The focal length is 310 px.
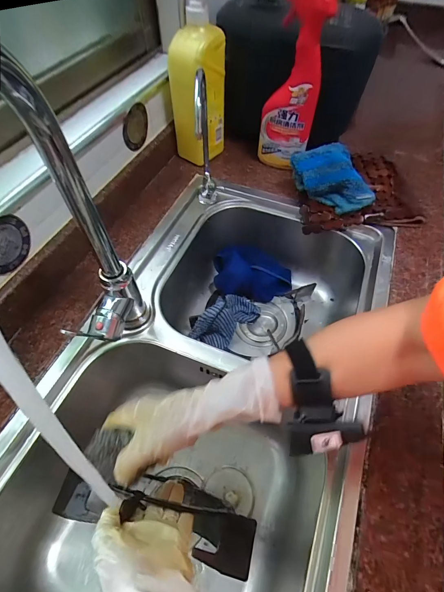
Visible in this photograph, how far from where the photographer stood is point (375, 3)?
2.617 ft

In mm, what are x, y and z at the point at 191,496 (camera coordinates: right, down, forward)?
(-48, 310, 480)

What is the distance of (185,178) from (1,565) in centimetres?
63.2

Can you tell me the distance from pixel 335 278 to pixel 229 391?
0.41 metres

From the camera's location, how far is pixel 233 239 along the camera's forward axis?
64.5 cm

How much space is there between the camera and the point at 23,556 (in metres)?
0.39

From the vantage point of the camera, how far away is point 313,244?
0.60 metres

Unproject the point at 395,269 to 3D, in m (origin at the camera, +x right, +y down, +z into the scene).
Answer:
(0.280, -0.042, 0.493)

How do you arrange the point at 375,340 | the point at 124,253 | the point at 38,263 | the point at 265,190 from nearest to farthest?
the point at 375,340 < the point at 38,263 < the point at 124,253 < the point at 265,190

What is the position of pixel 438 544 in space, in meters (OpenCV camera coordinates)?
(0.209, 0.240, 0.300)

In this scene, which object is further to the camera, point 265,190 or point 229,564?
point 265,190

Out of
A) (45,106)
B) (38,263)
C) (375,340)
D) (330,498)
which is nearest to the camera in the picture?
(45,106)

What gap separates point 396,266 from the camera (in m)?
0.50

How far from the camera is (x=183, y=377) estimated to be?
56.4 cm

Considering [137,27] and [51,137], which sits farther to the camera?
[137,27]

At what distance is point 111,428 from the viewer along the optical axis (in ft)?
1.09

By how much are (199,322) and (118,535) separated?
35.6 centimetres

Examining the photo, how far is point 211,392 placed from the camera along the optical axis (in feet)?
0.98

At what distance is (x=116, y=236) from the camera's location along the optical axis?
1.722 ft

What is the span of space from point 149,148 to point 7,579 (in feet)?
2.13

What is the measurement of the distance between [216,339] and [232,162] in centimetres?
36.8

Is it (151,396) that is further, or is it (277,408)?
(151,396)

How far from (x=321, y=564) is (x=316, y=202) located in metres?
0.52
